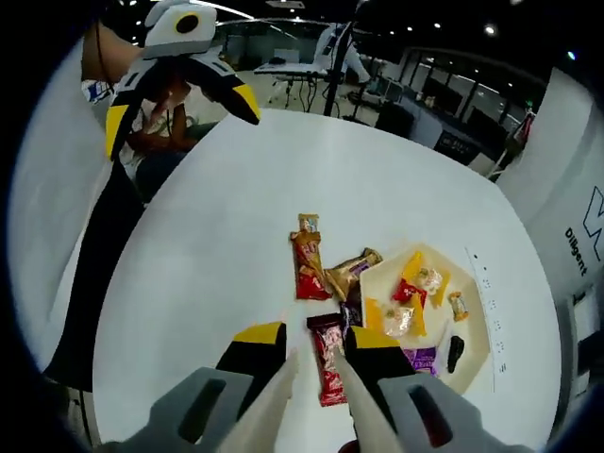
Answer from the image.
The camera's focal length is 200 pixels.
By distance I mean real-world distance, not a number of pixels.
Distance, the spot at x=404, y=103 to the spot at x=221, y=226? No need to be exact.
My estimate is 113 in.
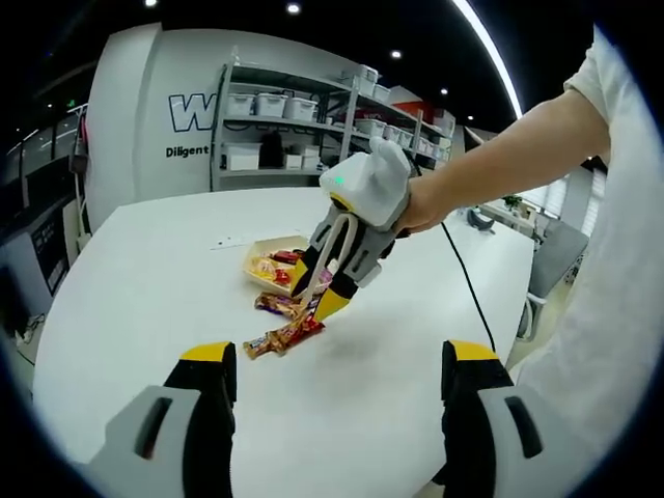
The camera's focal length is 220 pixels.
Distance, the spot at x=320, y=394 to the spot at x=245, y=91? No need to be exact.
My estimate is 117 in.
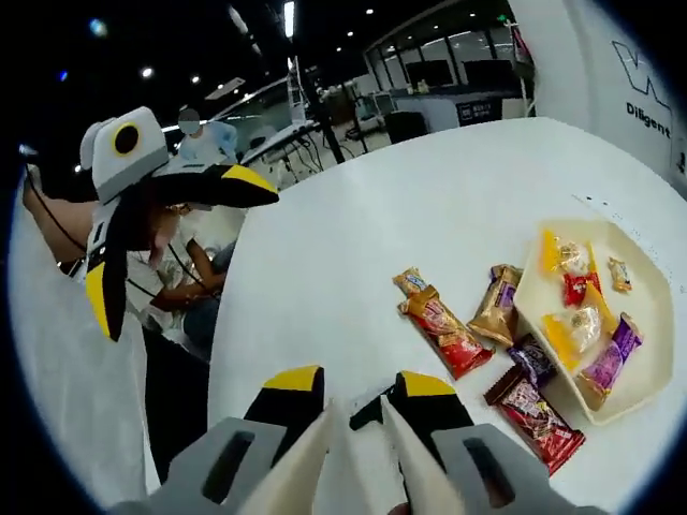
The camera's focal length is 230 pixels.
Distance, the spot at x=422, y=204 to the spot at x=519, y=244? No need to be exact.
My estimate is 6 in.
